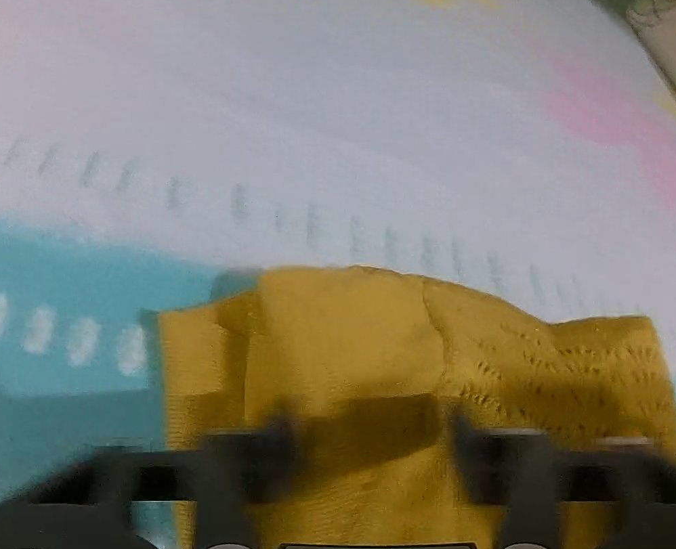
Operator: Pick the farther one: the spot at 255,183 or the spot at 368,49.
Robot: The spot at 368,49, I'd say.
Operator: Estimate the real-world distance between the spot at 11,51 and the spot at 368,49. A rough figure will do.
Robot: Just about 217 millimeters.
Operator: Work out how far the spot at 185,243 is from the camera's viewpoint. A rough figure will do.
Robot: That's 183 millimeters.
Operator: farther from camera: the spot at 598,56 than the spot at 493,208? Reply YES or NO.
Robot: YES.
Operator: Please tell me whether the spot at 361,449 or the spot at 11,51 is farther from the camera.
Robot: That's the spot at 11,51.
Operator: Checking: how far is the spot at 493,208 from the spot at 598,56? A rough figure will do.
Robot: ~424 millimeters
